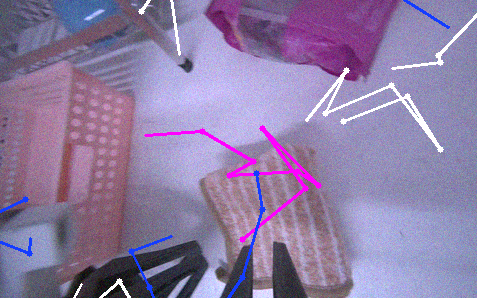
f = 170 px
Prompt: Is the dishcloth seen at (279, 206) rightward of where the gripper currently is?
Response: yes

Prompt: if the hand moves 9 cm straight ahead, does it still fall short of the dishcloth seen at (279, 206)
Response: no

